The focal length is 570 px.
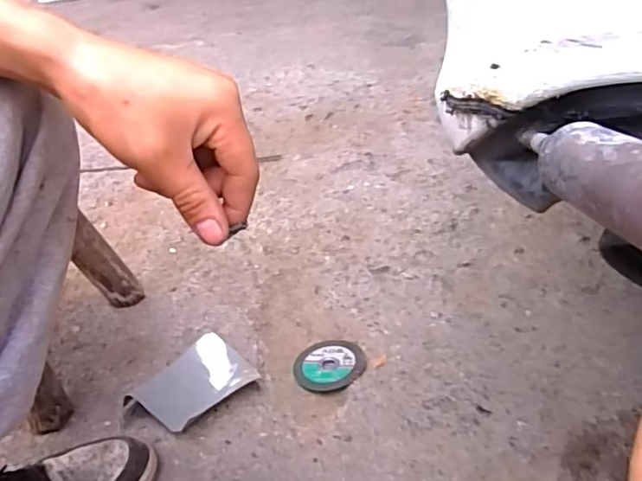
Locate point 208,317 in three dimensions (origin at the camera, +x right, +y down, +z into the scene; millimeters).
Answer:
(-151, 103, 769)

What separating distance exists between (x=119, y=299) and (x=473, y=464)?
504 mm

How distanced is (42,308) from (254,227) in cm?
56.2

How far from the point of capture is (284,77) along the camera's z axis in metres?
1.631

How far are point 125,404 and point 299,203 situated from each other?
1.561 ft

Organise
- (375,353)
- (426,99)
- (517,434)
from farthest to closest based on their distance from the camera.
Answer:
(426,99)
(375,353)
(517,434)

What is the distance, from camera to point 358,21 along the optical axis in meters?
2.067

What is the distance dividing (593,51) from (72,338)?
2.344ft

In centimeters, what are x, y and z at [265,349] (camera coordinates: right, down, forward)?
(-7.0, 13.7, 71.7)

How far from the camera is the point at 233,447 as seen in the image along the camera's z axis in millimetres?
595

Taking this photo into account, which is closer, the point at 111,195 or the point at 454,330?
the point at 454,330

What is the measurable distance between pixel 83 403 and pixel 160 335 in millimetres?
125

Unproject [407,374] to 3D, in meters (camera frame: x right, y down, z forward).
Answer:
(0.100, 0.155, 0.665)

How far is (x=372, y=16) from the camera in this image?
2.114 meters

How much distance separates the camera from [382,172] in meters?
1.091

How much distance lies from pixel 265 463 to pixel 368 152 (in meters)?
0.733

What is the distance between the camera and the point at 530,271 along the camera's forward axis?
818 millimetres

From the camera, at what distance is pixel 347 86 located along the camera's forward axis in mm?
1520

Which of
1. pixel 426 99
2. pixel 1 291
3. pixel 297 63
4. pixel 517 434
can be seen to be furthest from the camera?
pixel 297 63

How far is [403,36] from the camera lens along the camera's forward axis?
6.124ft

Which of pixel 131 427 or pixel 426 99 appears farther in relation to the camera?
pixel 426 99

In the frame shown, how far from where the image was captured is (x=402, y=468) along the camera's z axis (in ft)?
1.847

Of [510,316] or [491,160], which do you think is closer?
[491,160]
